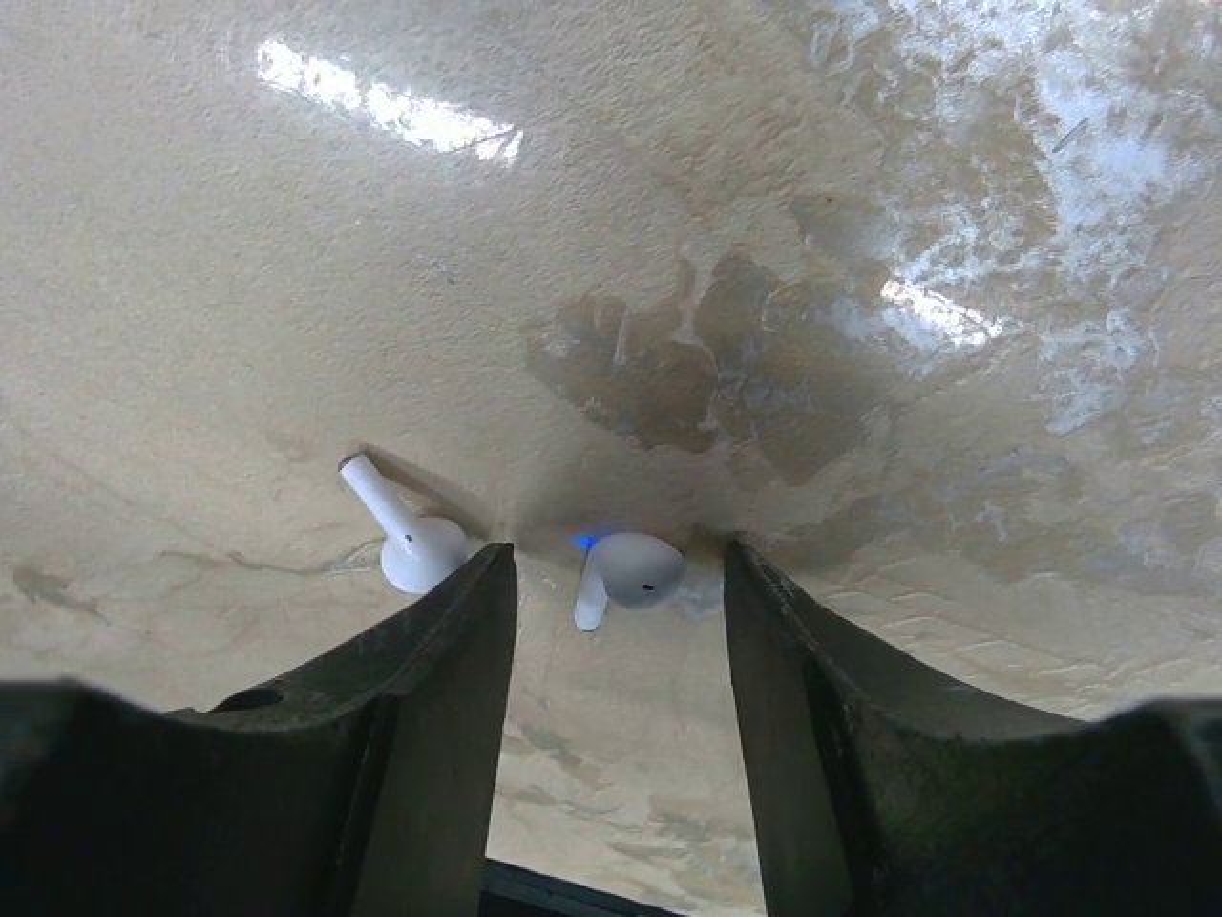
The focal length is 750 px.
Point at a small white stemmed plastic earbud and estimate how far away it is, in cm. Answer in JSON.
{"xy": [634, 572], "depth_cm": 15.0}
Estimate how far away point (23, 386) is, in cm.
14.9
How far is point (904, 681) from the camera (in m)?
0.079
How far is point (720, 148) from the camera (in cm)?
10.6
